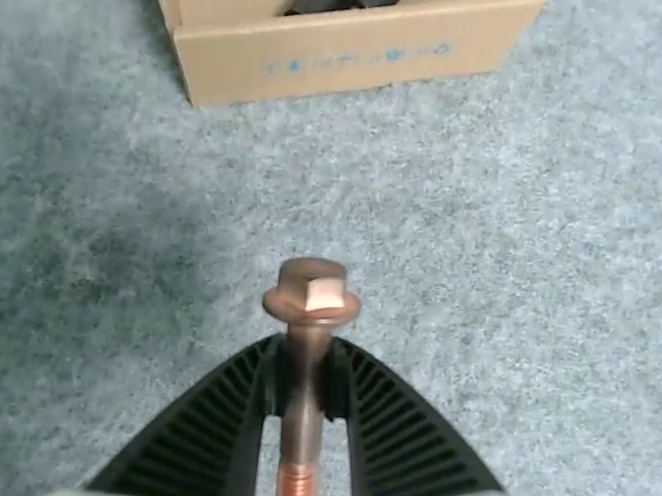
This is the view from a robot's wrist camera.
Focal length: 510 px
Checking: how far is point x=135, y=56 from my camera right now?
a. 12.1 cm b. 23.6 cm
b
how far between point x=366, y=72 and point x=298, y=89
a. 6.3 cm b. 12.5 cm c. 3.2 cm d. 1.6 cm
c
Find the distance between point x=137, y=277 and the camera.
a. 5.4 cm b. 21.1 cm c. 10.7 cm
b
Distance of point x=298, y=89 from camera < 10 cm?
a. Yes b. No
b
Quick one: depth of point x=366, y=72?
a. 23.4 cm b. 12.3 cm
a
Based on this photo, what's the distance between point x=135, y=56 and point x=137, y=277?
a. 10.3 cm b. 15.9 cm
a
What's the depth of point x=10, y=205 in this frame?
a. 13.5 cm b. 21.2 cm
b
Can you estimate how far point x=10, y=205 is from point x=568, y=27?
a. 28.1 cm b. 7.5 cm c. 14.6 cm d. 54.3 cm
a
